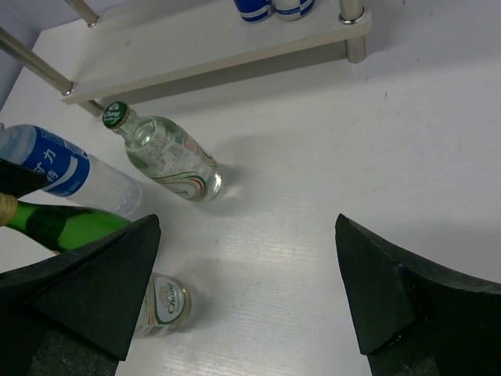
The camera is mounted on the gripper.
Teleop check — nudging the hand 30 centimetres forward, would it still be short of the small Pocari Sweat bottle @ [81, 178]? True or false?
False.
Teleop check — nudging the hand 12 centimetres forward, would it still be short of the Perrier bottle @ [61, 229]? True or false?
False.
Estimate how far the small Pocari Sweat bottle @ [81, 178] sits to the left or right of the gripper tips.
About 8.0 inches left, I think.
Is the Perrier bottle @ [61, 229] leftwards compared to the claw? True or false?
True.
